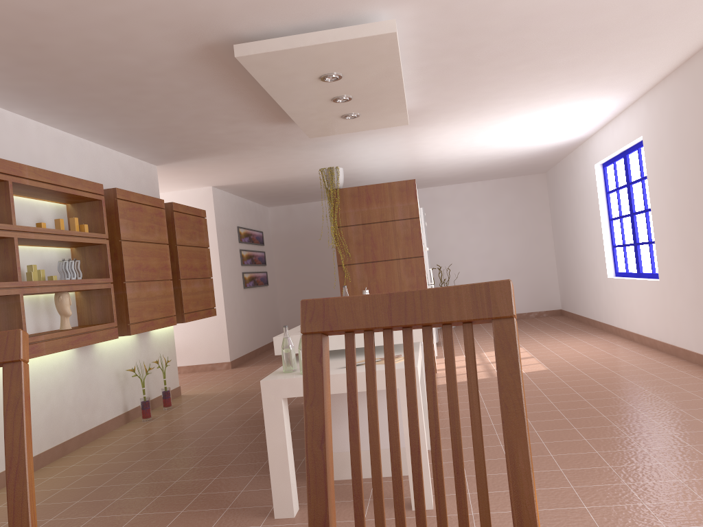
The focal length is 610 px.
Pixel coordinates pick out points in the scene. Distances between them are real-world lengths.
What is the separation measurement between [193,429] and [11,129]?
2.60 metres

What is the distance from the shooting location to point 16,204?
4135 millimetres

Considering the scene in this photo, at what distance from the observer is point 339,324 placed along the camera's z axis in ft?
3.13

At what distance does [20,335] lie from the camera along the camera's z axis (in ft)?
3.45

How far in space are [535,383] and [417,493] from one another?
15.1 feet

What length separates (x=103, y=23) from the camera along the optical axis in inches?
122

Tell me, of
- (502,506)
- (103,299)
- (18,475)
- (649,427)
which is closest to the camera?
(18,475)

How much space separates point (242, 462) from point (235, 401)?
2.13 meters

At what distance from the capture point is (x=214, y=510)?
3034 mm

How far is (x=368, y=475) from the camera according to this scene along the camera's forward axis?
10.7ft

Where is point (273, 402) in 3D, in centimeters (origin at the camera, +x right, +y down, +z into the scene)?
(-36, 65, 284)

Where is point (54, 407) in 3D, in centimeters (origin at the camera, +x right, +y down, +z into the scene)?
(-215, 105, 442)

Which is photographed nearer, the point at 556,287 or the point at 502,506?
the point at 502,506

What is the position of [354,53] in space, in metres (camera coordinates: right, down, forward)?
(0.02, -1.21, 3.50)

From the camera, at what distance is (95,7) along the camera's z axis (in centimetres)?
292

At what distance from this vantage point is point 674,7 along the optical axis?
146 inches

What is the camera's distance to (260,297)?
10068 millimetres

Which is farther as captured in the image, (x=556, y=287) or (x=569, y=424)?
(x=556, y=287)

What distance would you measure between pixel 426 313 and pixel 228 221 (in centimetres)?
817

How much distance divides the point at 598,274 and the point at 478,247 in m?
2.94

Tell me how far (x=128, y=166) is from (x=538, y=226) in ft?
23.7

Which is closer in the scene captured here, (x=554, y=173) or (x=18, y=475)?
(x=18, y=475)

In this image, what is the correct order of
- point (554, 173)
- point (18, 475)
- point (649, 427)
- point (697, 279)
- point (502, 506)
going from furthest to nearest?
point (554, 173)
point (697, 279)
point (649, 427)
point (502, 506)
point (18, 475)
